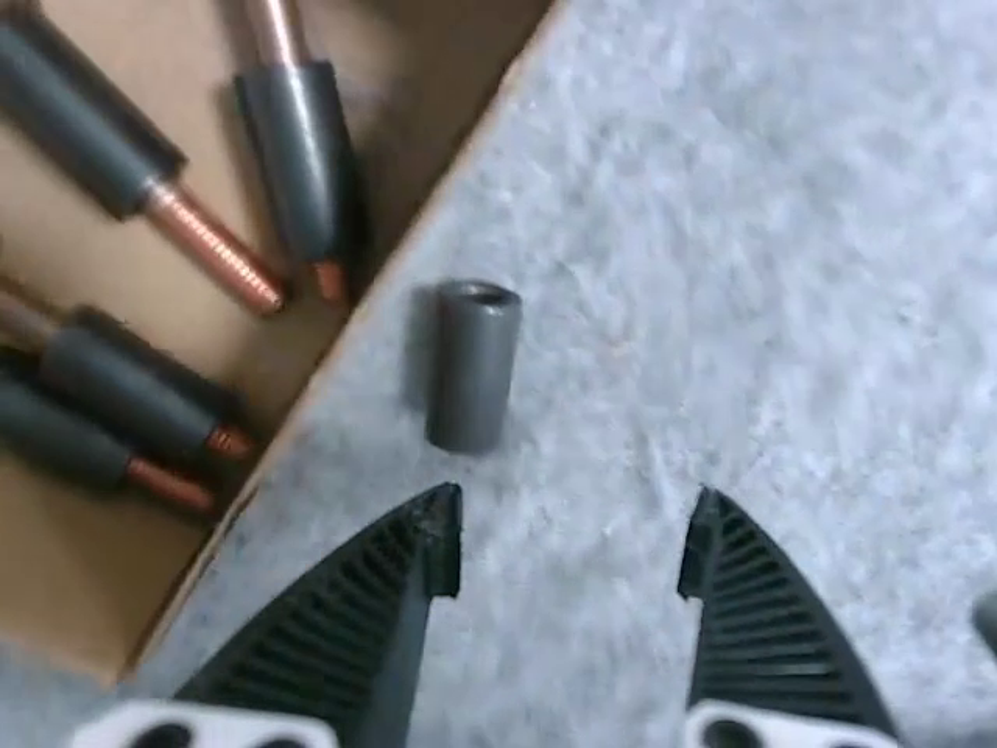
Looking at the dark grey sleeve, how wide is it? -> approx. 18 mm
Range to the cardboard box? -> approx. 142 mm
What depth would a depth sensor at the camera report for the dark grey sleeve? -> approx. 152 mm
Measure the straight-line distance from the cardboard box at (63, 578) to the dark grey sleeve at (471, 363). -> approx. 93 mm
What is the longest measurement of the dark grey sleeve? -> approx. 39 mm
